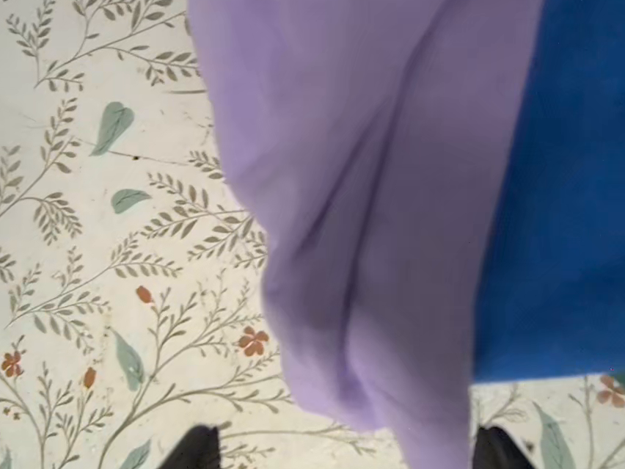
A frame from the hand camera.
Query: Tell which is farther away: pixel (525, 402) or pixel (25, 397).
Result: Pixel (25, 397)
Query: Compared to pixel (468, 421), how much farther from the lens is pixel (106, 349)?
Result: 16.3 cm
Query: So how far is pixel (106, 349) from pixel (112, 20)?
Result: 16.8 cm
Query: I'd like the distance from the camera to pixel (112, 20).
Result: 27.5 cm
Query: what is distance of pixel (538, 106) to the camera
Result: 10.1 cm
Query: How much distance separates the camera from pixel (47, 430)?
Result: 28.6 cm
